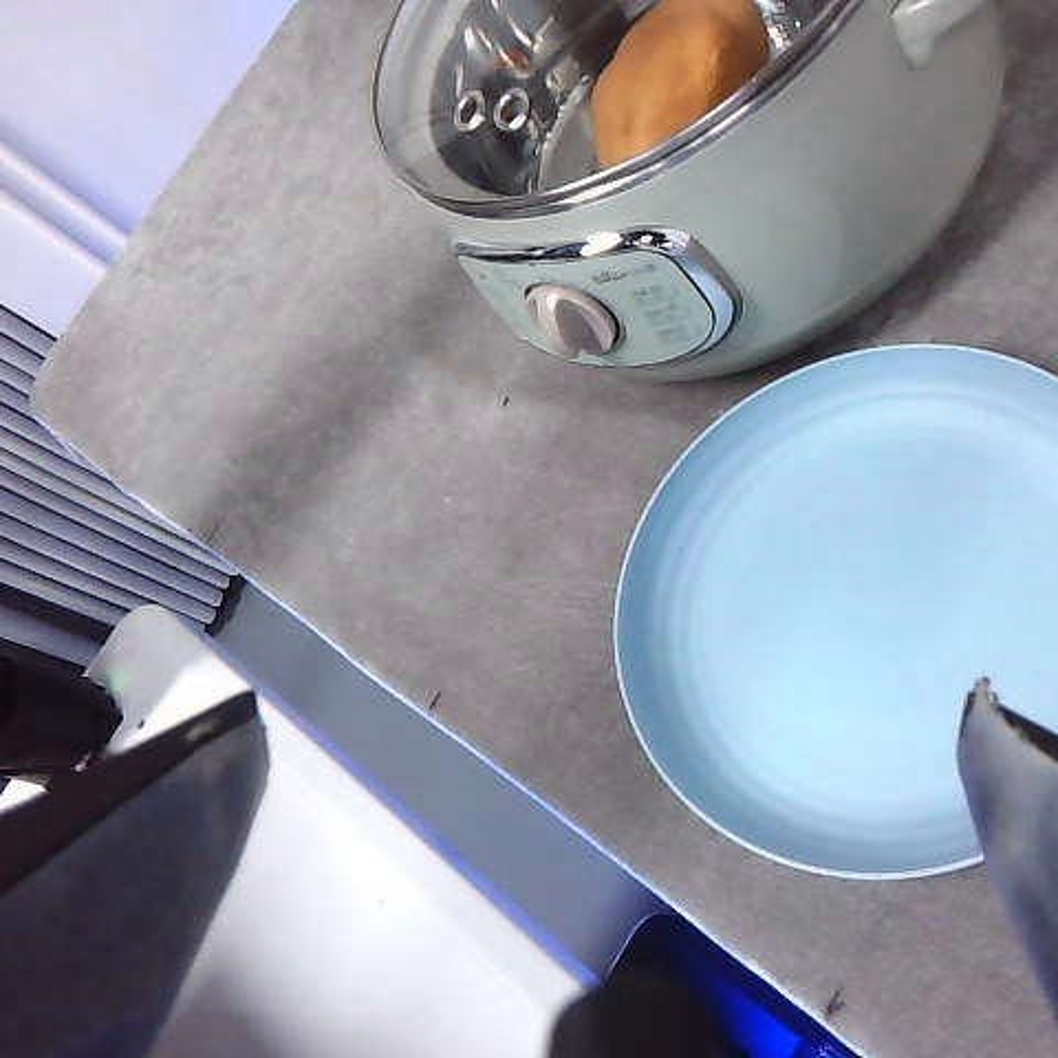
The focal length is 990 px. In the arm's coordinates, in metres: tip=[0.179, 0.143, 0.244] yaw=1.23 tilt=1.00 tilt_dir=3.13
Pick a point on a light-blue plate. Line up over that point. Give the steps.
Light-blue plate: pixel (904, 523)
Spot straight below the gripper: (942, 960)
Gap right in the image ≈ 0.012 m (measured parallel to the ground, though from here the point appears left of the landing spot)
Gap up in the image ≈ 0.151 m
Image right, in the arm's axes = (cos(yaw), sin(yaw)) = (cos(1.23), sin(1.23)) = (0.334, 0.942)
Image up, in the arm's axes = (-sin(yaw), cos(yaw)) = (-0.942, 0.334)
Move = gap right × image right + gap up × image up = 0.012 × (0.334, 0.942) + 0.151 × (-0.942, 0.334) = (-0.138, 0.062) m
New position = tip + move = (0.179, 0.143) + (-0.138, 0.062) = (0.041, 0.205) m
Length of the move = √((-0.138)² + 0.062²) = 0.151 m
Already lined up (within 0.02 m)? 0.151 ≥ 0.02, so no
